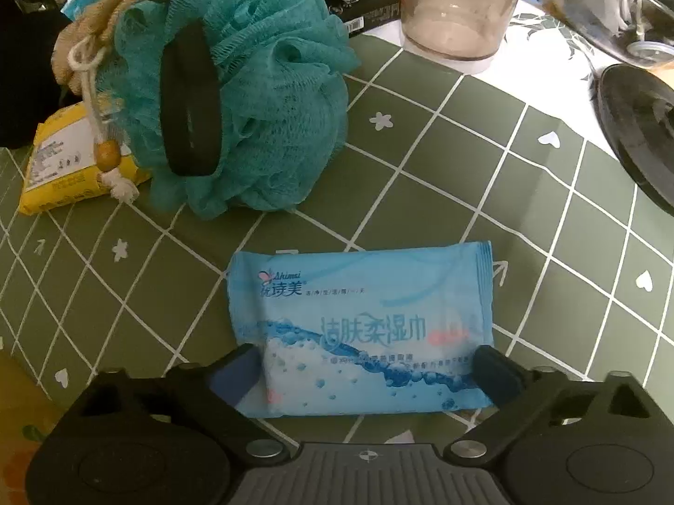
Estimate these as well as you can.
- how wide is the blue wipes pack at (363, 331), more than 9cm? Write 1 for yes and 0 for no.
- 0
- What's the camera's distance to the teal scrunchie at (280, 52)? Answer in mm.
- The teal scrunchie at (280, 52) has a depth from the camera of 104mm.
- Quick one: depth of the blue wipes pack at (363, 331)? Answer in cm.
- The blue wipes pack at (363, 331) appears at a camera distance of 14.0cm.
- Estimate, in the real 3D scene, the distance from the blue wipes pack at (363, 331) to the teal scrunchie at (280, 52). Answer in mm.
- The estimated distance from the teal scrunchie at (280, 52) to the blue wipes pack at (363, 331) is 112mm.
